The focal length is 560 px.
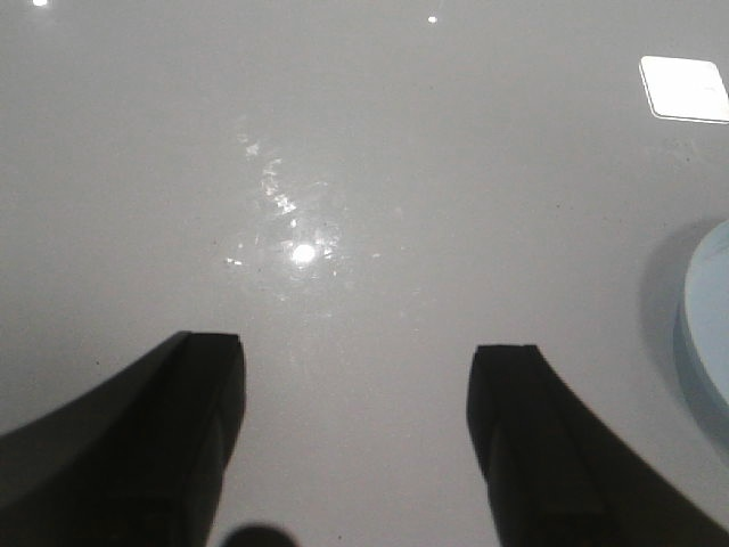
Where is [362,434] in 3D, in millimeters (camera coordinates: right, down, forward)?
(-1, 100, 302)

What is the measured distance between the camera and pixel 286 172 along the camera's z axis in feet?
1.280

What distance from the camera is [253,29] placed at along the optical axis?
1.522 feet

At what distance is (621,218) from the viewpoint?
0.388m

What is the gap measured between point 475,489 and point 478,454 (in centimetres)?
20.9

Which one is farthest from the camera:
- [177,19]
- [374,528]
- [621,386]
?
[177,19]

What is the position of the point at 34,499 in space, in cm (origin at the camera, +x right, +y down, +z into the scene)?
(-3.9, 3.0, 6.6)

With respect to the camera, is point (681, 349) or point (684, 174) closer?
point (681, 349)

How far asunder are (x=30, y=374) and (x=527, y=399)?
303 millimetres

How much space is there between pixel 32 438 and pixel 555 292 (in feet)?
1.064

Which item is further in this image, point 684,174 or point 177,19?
point 177,19

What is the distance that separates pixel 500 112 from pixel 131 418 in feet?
1.309

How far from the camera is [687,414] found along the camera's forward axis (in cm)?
32.0

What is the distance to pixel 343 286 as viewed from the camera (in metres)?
0.347

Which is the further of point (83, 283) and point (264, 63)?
point (264, 63)

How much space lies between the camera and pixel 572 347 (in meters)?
0.337

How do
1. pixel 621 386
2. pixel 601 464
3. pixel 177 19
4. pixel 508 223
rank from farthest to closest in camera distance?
pixel 177 19
pixel 508 223
pixel 621 386
pixel 601 464

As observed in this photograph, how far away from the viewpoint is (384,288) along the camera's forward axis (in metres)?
0.348

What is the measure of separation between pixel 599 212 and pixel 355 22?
254 millimetres

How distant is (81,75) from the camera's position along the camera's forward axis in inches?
16.72

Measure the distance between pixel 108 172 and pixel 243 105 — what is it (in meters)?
0.107

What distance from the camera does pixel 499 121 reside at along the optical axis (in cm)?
42.8

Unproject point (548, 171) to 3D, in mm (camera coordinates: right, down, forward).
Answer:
(132, -56, 406)
